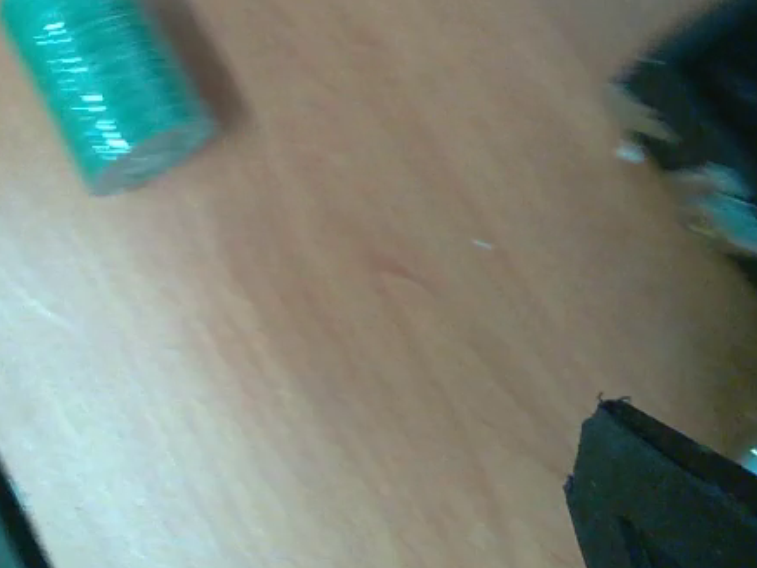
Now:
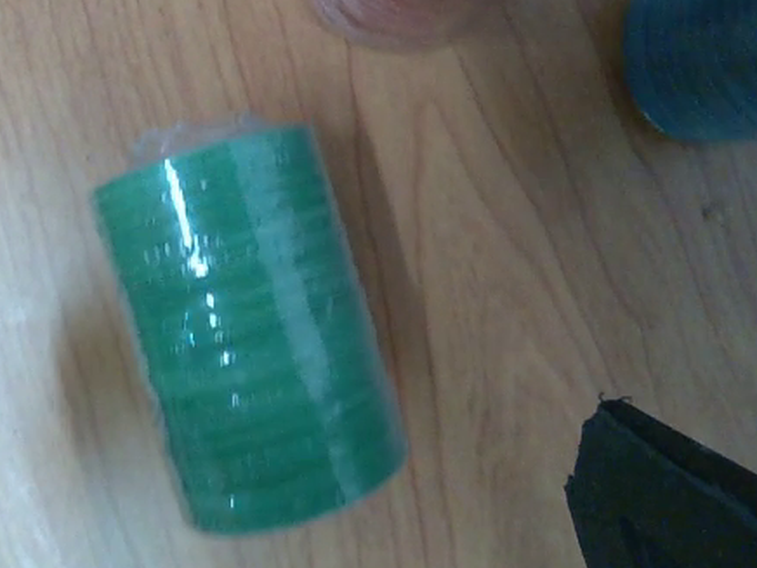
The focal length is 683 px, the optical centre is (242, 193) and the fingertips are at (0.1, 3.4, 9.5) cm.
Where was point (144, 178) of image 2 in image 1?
out of view
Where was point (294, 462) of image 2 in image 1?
[130, 108]
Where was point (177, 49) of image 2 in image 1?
out of view
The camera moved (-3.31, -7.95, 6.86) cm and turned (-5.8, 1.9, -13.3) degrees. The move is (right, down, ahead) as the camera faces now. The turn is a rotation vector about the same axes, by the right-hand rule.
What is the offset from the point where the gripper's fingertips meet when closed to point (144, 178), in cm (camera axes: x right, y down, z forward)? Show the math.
Same point in image 1: out of view, so can't triangulate
Estimated depth ≈ 9.4 cm
Right of the camera = (x - centre x) * depth / focal length = (144 - 242) * 9.4 / 683 = -1.3 cm
Down from the camera = (y - centre y) * depth / focal length = (178 - 193) * 9.4 / 683 = -0.2 cm
Offset = (right, down, depth) - fingertips = (-1.3, -0.2, 9.4) - (0.1, 3.4, 9.5) = (-1.4, -3.6, -0.1) cm
Would the fingertips close on that exact spot? no
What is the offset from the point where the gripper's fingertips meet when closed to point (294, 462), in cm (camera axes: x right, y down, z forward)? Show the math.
Same point in image 1: (130, 108)
Lens distortion: small
With the camera's turn undone = (130, 108) rotated by (5.8, -1.9, 13.3) degrees = (136, 10)
Disparity in y = 10 - 462 = -452 px
Pixels from centre = 10 - 193 = -183 px
Depth = (focal length * move down - pixels from centre * move ahead) / disparity = (683 * (-7.95) - (-183) * 6.86) / (-452) = (-5429.85 - (-1255.38)) / (-452) = -4174.47 / (-452) = 9.2 cm
Right of the camera = (x - centre x) * depth / focal length = (294 - 242) * 9.2 / 683 = 0.7 cm
Down from the camera = (y - centre y) * depth / focal length = (462 - 193) * 9.2 / 683 = 3.6 cm
Offset = (right, down, depth) - fingertips = (0.7, 3.6, 9.2) - (0.1, 3.4, 9.5) = (0.6, 0.2, -0.3) cm
Would the fingertips close on that exact spot? yes
